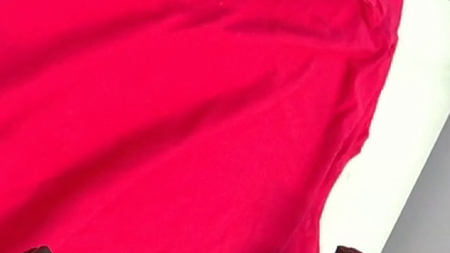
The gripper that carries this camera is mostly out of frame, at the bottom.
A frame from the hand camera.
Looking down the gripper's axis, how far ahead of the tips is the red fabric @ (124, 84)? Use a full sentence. The remaining forward travel before the fingers are even with the red fabric @ (124, 84) is 16.4 cm.
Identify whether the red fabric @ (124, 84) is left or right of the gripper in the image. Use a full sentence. Relative to my fingers, the red fabric @ (124, 84) is on my left.
